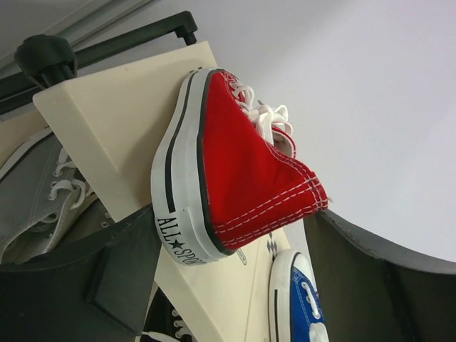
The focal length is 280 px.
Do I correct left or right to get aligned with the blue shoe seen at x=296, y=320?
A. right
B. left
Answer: A. right
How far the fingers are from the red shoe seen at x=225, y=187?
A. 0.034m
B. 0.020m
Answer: B. 0.020m
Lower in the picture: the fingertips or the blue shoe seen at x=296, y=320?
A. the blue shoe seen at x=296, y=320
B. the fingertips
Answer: A. the blue shoe seen at x=296, y=320
